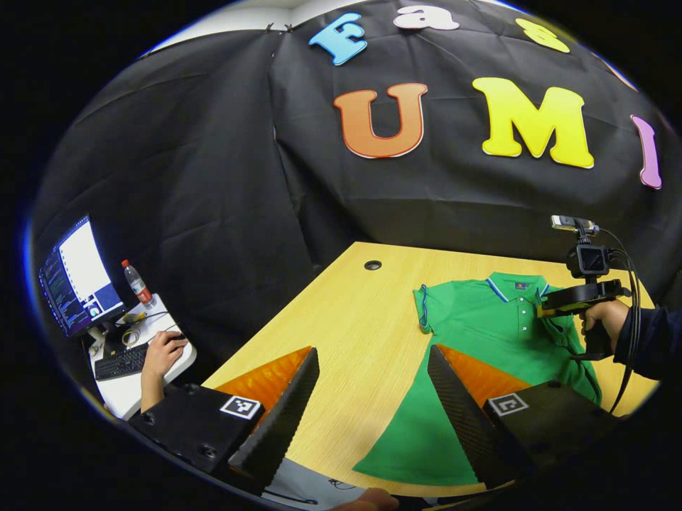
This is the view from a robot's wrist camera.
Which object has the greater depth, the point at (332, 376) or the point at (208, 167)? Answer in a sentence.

As for the point at (332, 376) and the point at (208, 167), the farther away is the point at (208, 167).

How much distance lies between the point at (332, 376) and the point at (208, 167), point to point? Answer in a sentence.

The distance from the point at (332, 376) to the point at (208, 167) is 724 millimetres.

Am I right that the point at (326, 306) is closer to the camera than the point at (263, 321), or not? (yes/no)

Yes

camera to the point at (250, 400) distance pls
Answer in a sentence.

The camera's distance to the point at (250, 400) comes out to 71 millimetres.

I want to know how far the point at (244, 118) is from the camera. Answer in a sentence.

The camera sees the point at (244, 118) at a depth of 590 millimetres.

